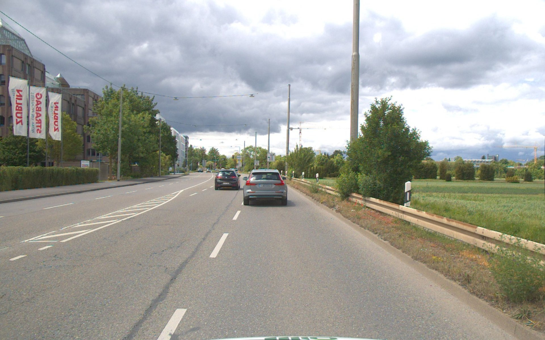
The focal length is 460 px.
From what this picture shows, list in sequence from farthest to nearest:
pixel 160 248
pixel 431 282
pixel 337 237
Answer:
pixel 337 237, pixel 160 248, pixel 431 282

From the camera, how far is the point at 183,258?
7843 mm

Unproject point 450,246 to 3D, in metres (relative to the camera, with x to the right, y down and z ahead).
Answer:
(2.87, 1.24, 7.56)

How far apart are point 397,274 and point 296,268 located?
1.52m

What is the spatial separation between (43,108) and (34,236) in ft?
99.0

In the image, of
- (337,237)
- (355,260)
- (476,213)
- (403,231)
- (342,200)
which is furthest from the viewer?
(476,213)

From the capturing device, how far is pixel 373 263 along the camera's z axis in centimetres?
767

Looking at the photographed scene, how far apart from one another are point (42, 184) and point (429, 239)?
1246 inches

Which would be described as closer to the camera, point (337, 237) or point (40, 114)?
point (337, 237)

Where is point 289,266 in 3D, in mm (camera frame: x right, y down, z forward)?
(199, 1500, 7287)

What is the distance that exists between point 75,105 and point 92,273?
79.0 metres

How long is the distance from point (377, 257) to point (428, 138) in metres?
6.92

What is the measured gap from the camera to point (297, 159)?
42.2m

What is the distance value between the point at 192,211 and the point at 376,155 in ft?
22.0

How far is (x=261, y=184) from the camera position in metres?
18.1

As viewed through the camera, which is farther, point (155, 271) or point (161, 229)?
point (161, 229)

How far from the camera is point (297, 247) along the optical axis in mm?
9026

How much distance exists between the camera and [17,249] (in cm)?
873

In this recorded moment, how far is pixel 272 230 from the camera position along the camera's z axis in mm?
11350

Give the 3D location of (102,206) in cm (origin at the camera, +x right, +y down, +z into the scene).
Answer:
(-722, 155, 1901)

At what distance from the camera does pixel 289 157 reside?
46.4 m

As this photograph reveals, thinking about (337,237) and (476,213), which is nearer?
(337,237)

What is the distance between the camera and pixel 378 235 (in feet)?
32.4
